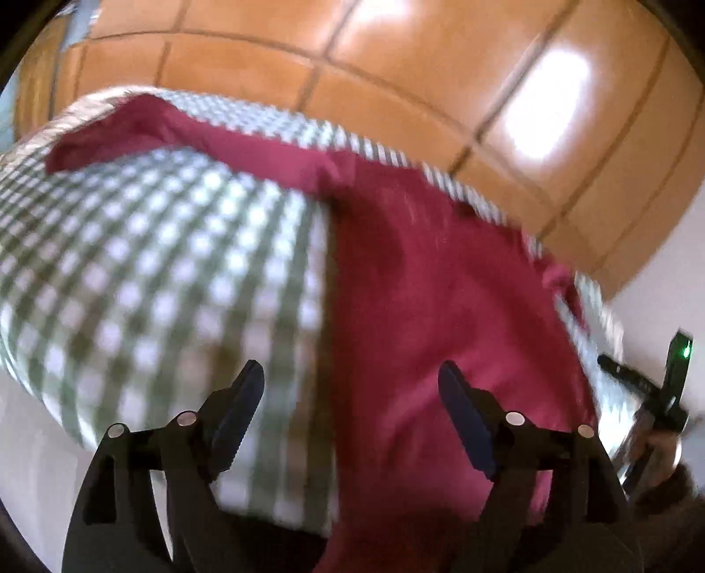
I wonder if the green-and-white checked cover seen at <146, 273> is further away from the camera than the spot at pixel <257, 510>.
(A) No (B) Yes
(B)
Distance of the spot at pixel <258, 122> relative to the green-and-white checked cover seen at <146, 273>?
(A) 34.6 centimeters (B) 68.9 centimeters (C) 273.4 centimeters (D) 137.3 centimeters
(A)
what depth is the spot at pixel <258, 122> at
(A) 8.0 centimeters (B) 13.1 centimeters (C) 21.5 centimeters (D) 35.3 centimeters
(D)
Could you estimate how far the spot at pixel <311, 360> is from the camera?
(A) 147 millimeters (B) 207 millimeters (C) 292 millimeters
(A)
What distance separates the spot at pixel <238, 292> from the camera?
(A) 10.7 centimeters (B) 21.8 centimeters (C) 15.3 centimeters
(C)
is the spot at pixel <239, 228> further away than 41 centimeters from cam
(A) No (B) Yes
(A)
